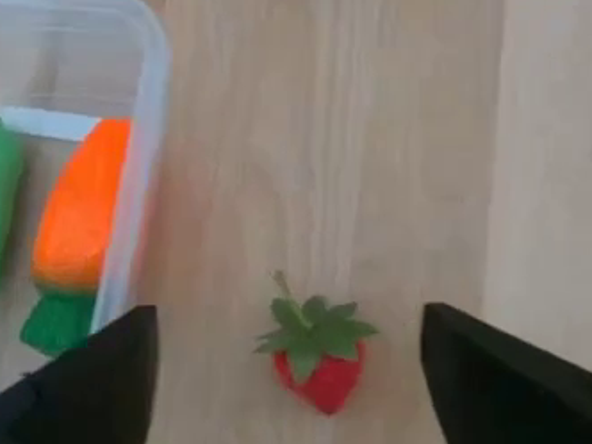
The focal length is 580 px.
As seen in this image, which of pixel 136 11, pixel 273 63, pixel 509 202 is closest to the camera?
pixel 136 11

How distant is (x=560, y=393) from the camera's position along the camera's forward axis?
0.073m

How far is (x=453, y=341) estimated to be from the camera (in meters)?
0.093

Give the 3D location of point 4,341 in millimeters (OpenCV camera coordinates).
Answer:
(-124, 51, 233)

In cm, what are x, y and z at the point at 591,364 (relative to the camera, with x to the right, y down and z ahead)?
(10.1, 4.9, 20.9)

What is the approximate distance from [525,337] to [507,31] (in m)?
0.116

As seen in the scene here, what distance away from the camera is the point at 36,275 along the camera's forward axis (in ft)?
0.646

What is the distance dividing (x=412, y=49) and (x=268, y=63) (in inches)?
2.28

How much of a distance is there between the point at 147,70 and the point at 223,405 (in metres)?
0.127

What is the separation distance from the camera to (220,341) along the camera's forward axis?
8.81 inches

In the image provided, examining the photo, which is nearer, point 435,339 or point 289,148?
point 435,339

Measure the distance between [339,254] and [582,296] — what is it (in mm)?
85

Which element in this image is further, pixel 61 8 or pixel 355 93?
pixel 355 93

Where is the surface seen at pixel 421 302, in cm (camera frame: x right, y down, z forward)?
(4.5, 3.0, 21.8)

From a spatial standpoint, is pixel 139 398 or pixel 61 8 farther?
pixel 61 8

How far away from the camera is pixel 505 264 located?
8.57 inches

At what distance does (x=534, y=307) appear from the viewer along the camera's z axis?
214mm

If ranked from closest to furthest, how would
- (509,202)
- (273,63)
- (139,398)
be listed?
(139,398) → (509,202) → (273,63)

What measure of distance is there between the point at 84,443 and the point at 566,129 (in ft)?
0.687

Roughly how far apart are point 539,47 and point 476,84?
2.7cm

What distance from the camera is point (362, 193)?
0.748ft

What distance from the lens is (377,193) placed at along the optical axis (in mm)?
227

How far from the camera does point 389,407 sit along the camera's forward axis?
213 mm
